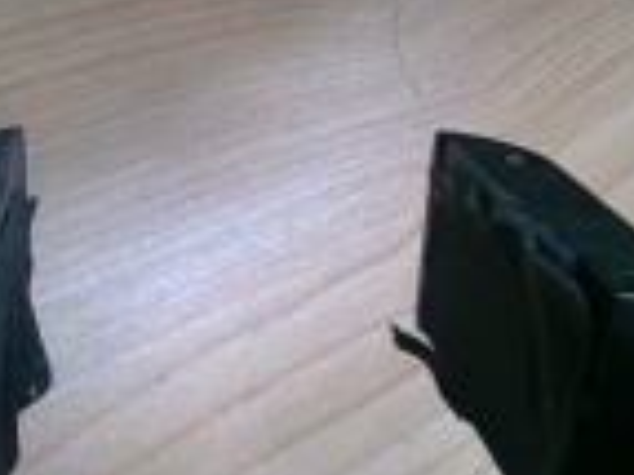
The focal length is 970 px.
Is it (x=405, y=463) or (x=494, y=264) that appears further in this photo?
(x=405, y=463)

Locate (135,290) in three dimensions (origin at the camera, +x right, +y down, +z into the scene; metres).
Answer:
(-0.028, 0.008, 0.147)

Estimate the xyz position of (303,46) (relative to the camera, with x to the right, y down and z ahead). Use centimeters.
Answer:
(-0.3, -3.6, 18.1)

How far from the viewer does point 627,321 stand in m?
0.075

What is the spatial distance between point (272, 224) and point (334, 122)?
0.026 m

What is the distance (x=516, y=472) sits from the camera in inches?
3.49

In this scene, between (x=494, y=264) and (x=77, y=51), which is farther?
(x=77, y=51)

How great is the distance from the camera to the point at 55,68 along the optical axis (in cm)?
15.4

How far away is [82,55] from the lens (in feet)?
0.517

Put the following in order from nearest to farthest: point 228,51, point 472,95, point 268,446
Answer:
1. point 268,446
2. point 228,51
3. point 472,95

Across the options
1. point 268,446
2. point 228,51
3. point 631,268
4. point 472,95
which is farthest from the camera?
point 472,95

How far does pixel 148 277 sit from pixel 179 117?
0.030m

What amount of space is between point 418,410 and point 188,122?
0.199 ft

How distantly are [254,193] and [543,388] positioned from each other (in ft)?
0.287

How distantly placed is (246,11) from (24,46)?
4.4cm

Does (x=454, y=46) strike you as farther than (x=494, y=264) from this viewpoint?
Yes

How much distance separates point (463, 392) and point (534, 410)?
0.015 metres

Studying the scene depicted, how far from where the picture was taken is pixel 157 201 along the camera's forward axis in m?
0.154

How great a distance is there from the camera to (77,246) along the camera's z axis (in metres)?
0.145

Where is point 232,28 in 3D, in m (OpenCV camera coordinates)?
(-0.016, -0.038, 0.175)

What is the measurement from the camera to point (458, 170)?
98 millimetres

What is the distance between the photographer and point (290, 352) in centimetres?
15.6

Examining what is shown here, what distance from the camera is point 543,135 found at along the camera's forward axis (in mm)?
201
